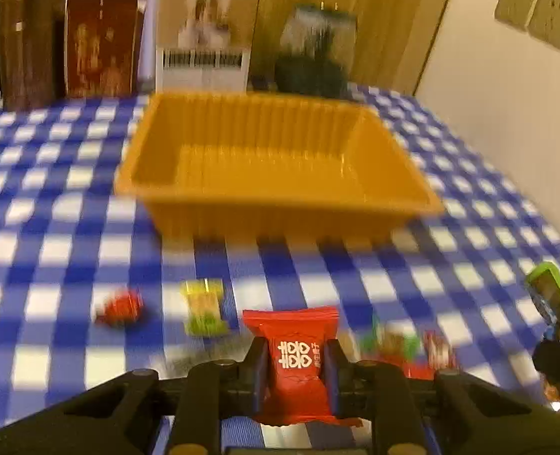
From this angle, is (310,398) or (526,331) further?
(526,331)

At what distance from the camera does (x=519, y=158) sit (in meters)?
0.522

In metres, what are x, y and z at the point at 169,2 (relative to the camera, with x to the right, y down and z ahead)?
(-0.148, -0.299, 0.416)

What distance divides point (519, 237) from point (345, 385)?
44.3cm

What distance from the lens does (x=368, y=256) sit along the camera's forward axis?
0.341m

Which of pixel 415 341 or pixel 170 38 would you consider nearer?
pixel 415 341

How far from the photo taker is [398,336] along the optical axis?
0.257m

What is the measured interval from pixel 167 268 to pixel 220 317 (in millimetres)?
63

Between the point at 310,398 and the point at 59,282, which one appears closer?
the point at 310,398

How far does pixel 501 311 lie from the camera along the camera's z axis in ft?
1.027

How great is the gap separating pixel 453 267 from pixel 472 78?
17.83 inches

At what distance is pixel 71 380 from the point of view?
0.656 feet

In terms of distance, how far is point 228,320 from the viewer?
26.6 cm

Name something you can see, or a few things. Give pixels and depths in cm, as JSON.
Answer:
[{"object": "yellow-green candy", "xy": [204, 312], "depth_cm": 25.6}, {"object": "dark jar", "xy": [316, 54], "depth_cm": 53.7}, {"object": "empty orange tray", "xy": [278, 199], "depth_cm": 27.6}, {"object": "small red candy", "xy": [123, 307], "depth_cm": 23.6}, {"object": "white carton", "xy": [206, 34], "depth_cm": 45.6}, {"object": "red snack packet", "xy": [297, 365], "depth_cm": 13.7}]

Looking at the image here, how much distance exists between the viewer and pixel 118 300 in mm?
237

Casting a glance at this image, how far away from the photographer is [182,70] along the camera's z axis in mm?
486

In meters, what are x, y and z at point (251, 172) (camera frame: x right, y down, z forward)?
(-0.032, -0.062, 0.418)

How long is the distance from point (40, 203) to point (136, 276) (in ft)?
0.476
